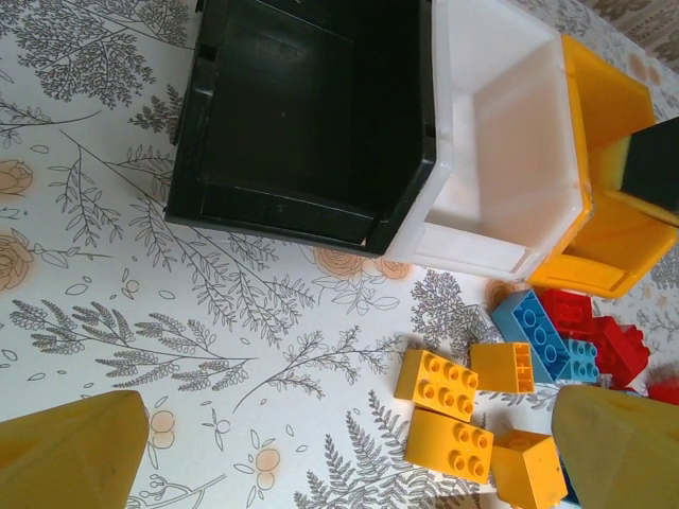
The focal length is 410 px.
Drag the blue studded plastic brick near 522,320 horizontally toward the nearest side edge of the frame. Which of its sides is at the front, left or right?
right
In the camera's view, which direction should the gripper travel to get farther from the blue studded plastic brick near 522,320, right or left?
left
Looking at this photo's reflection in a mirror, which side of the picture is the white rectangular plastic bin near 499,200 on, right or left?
left
